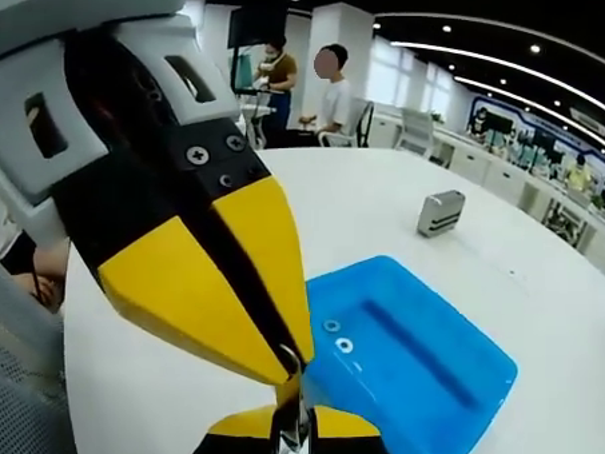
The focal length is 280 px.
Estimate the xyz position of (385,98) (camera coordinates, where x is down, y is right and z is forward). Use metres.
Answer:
(-2.376, 1.490, 4.610)

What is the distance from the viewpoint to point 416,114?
2.531m

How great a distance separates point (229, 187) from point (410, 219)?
0.474 m

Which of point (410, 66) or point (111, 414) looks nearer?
point (111, 414)

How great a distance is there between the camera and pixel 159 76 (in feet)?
0.219

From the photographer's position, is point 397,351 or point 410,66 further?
point 410,66

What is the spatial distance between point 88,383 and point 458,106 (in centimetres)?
664.3

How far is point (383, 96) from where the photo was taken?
458.8 cm

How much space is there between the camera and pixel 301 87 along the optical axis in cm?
390.6

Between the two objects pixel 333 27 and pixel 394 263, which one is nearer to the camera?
pixel 394 263

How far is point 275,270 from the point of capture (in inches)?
2.57

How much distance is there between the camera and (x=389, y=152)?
1.016 meters

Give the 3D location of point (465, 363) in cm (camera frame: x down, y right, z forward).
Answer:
(10.9, 13.9, 18.8)

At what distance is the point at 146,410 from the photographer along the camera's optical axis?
0.479ft

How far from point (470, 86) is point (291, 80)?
478.4cm

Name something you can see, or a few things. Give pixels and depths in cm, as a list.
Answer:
- tweezers (289,425): 8.0 cm

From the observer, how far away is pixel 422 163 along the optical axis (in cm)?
97.7

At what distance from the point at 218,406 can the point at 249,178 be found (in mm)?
171
